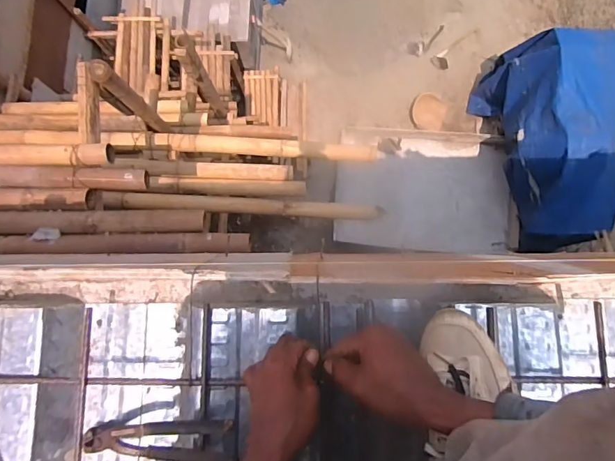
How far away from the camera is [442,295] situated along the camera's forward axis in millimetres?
622

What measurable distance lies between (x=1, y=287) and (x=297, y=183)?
3.848 ft

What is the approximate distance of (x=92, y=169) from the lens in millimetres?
1178

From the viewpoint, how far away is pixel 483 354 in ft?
1.685

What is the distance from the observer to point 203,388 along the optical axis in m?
0.559

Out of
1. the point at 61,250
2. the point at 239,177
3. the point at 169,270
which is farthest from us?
the point at 239,177

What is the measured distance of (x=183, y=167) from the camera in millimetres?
1804

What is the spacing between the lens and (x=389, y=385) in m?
0.447

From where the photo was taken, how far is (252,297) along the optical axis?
2.087ft

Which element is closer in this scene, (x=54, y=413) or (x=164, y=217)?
(x=54, y=413)

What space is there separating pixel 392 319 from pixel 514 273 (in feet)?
0.565

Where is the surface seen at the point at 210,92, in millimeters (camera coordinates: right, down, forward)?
(-599, -855, 2605)

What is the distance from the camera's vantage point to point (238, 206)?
5.807 ft

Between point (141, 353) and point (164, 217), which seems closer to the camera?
point (141, 353)

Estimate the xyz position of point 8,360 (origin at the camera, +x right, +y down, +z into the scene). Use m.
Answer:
(-0.389, 0.166, 0.584)

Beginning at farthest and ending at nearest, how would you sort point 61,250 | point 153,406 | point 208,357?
point 61,250, point 153,406, point 208,357

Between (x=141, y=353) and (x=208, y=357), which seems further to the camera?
(x=141, y=353)

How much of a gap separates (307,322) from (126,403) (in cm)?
27.5

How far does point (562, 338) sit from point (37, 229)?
1234 mm

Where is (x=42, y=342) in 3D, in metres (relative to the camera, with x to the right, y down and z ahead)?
(-0.351, 0.145, 0.593)

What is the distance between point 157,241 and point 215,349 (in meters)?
0.670

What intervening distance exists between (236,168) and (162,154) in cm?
31.7

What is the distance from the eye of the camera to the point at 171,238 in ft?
3.862
